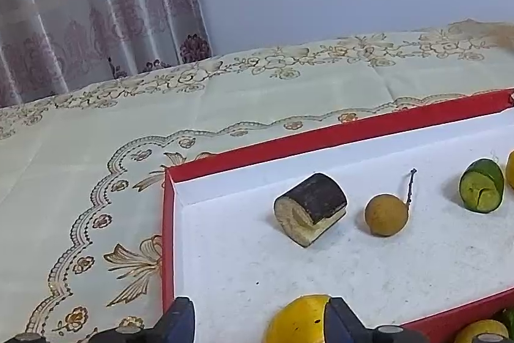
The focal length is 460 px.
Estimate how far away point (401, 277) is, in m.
0.260
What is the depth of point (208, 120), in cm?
48.7
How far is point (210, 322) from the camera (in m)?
0.258
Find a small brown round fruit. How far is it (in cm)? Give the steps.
Location: (387, 214)
Opposite edges: (386, 194), (386, 236)
Size in the image = 236 - 194 = 42 px
Physical size ≈ 2.6 cm
Depth = focal length × physical size / size in the image = 460 × 2.6 / 42 = 28.5 cm
